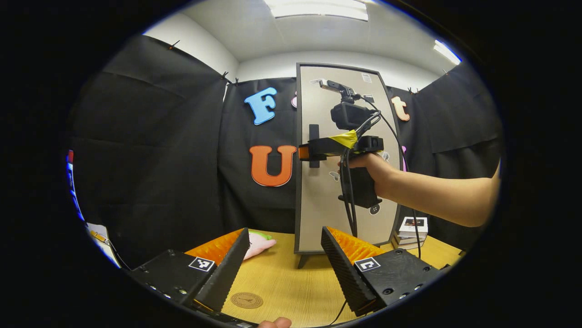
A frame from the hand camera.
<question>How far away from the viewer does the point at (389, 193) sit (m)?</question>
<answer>approx. 0.193 m</answer>
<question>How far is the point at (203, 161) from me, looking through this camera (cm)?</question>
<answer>approx. 79.4 cm</answer>
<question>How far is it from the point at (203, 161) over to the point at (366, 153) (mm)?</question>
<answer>approx. 875 mm</answer>
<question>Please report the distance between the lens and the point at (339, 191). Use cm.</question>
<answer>approx. 41.1 cm</answer>
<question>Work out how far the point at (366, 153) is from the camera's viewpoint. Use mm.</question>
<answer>approx. 236 mm</answer>
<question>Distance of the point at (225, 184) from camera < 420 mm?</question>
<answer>no</answer>
